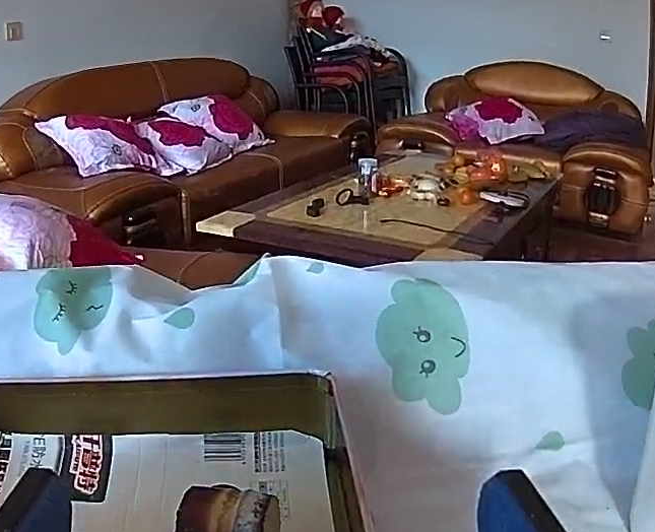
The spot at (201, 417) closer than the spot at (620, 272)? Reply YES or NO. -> YES
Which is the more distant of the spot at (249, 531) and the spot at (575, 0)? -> The spot at (575, 0)
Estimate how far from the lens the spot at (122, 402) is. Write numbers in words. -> Twenty-five centimetres
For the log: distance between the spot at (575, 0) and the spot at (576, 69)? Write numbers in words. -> Forty-eight centimetres
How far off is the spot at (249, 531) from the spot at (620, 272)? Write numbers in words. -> Twenty-five centimetres
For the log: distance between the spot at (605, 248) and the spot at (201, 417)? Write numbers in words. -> Three hundred eighteen centimetres
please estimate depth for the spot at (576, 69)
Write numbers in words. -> Three hundred eighty-seven centimetres
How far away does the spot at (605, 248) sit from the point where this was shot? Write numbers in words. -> Three hundred five centimetres
